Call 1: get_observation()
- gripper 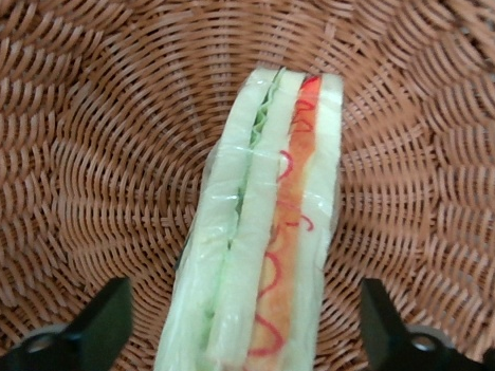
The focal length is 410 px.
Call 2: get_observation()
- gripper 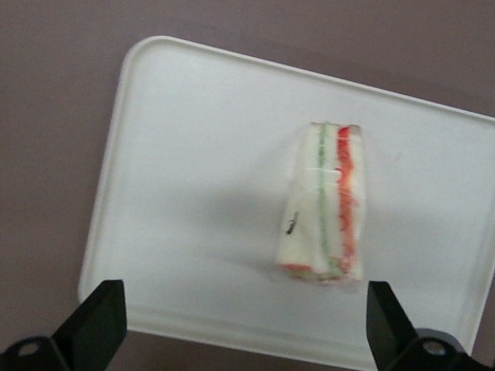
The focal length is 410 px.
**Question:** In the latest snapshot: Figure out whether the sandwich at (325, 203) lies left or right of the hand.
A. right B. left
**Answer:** A

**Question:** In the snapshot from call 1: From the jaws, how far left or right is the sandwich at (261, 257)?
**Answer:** right 6 mm

